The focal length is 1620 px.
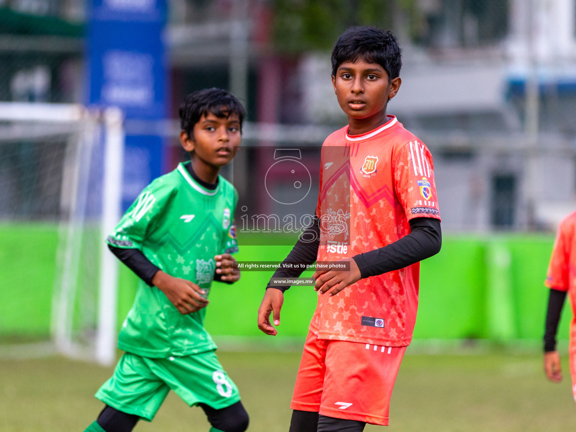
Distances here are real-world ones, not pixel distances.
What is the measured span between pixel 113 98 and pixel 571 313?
7.54 metres

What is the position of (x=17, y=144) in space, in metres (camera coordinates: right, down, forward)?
(-3.70, -0.98, 22.15)

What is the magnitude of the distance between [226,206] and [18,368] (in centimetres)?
826

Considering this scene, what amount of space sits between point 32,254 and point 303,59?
2111 cm

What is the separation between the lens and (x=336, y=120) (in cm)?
3381

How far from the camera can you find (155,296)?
22.3 ft

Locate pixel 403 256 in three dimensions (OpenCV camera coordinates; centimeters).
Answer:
(36, 13, 505)

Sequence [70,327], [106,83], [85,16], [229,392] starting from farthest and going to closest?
[85,16], [106,83], [70,327], [229,392]

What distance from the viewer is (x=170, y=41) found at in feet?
130

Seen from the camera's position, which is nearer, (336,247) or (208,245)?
(336,247)

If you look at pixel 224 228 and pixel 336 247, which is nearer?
pixel 336 247

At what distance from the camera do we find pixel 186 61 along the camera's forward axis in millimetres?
41912

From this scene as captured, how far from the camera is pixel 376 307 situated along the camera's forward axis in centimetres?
541

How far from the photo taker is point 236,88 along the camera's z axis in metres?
27.9

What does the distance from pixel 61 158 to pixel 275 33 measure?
13.5 metres

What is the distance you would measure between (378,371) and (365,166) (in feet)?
2.29

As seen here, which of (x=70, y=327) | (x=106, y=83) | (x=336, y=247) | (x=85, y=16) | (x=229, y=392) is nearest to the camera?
(x=336, y=247)

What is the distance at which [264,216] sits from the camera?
21.2 feet

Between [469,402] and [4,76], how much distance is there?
46.5 ft

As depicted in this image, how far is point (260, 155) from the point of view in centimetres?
3241

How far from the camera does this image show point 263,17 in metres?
42.2

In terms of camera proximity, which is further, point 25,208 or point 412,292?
point 25,208

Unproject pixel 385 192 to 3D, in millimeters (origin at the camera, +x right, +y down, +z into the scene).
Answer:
(327, -79, 5445)
